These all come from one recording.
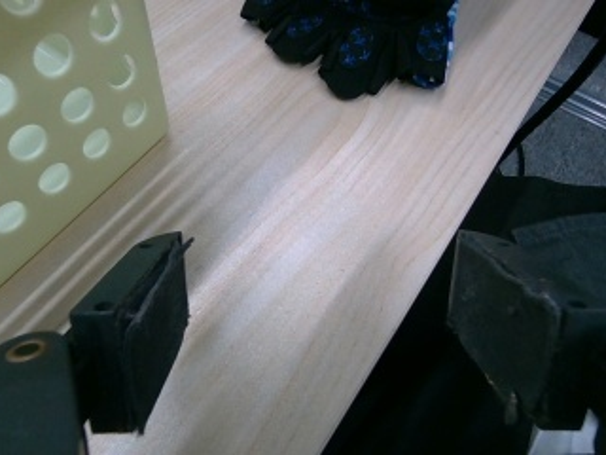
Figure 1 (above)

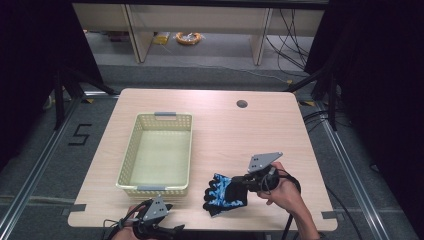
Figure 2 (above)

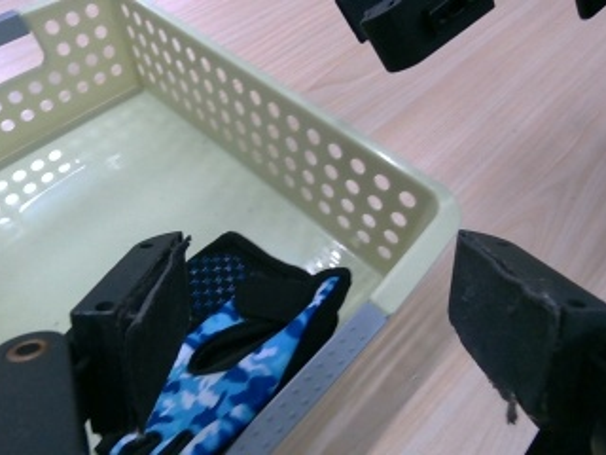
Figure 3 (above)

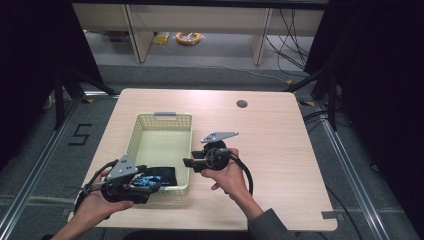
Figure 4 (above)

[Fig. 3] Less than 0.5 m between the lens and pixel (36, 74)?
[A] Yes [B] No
[A]
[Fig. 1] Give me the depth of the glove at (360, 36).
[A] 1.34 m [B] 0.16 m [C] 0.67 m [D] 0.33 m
[B]
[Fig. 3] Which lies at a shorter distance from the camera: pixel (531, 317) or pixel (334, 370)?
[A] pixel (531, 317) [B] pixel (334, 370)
[A]
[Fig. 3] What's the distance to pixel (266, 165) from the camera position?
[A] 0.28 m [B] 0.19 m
[A]
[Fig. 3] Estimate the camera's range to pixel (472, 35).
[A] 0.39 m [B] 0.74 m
[A]
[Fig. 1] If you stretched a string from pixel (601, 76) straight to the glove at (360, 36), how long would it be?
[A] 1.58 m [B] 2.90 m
[A]
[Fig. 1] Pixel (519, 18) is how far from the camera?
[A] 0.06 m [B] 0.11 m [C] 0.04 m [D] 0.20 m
[D]
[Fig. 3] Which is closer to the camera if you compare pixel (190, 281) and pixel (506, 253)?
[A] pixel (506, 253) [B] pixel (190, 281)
[A]
